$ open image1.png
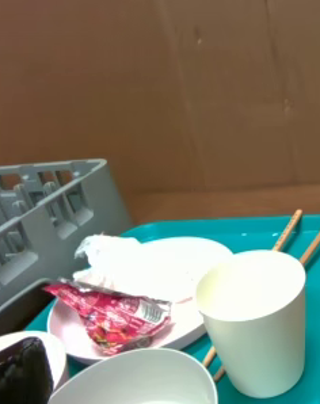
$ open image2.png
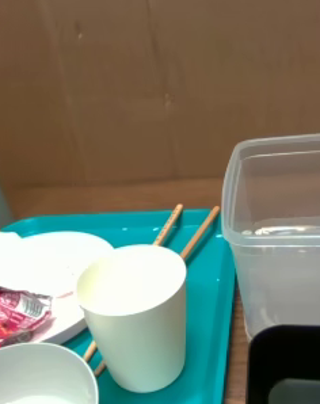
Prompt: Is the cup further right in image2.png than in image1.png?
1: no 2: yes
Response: 1

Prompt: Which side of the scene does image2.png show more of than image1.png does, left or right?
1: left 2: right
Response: 2

